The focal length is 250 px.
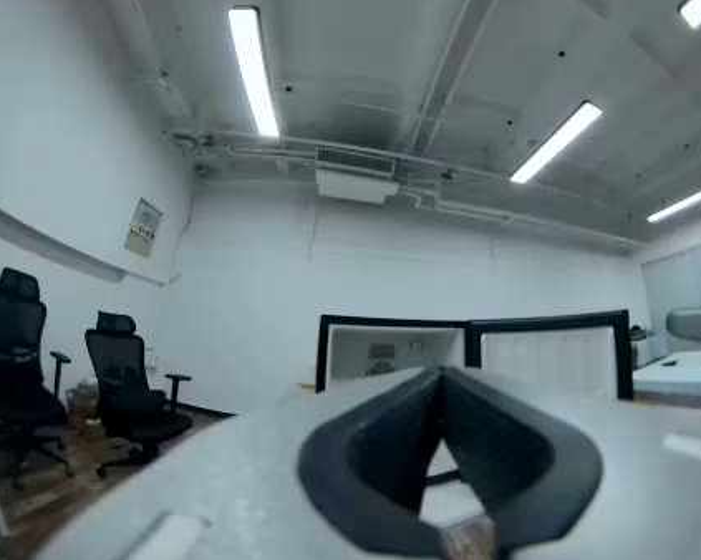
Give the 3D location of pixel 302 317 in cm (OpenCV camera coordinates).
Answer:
(-55.5, 42.7, 298.0)

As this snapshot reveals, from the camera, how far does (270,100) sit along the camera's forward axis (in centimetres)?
173.4

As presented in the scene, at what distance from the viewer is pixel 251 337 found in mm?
2934

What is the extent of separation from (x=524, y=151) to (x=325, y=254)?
293.5cm

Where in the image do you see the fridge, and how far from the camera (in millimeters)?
[388,353], 844 millimeters

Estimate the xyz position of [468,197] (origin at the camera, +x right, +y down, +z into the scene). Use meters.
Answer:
(1.529, -1.094, 2.936)

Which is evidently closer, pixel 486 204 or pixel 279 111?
pixel 279 111

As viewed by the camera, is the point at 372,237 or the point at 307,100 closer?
the point at 307,100

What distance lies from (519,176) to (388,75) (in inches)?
68.04

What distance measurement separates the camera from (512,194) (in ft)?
9.663

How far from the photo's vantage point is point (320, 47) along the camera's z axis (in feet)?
5.553

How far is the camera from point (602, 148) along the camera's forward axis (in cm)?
188.0

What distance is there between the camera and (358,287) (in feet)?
10.013

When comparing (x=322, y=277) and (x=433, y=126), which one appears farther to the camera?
(x=322, y=277)

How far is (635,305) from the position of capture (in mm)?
2959

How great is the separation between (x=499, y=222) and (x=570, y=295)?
5.951 feet

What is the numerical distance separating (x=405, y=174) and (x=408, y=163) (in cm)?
16.5

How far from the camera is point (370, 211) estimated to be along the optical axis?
322.8 cm
